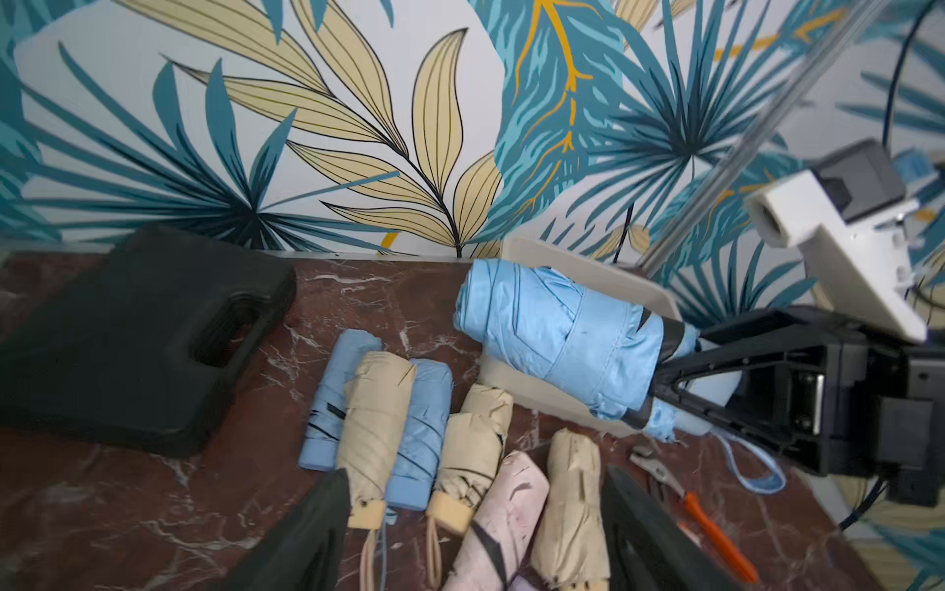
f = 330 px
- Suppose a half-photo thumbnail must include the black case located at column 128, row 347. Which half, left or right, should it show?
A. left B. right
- A.
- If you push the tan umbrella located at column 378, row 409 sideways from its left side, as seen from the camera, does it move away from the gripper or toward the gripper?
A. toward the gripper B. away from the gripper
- A.
